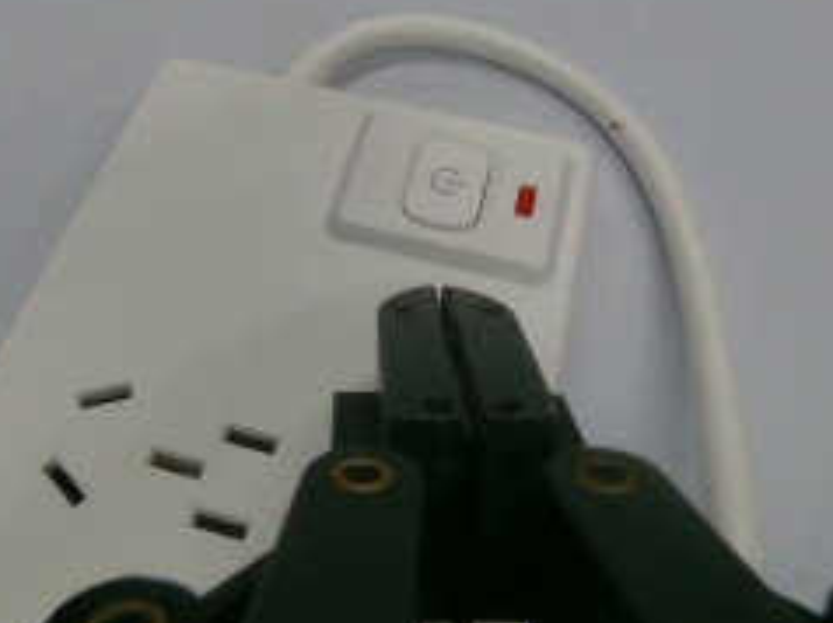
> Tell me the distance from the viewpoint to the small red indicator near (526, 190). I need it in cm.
about 13.2 cm
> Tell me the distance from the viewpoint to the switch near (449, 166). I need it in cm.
about 13.3 cm
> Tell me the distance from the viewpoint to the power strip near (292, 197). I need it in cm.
about 13.3 cm
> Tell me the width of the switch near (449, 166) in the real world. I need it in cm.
about 1.3 cm
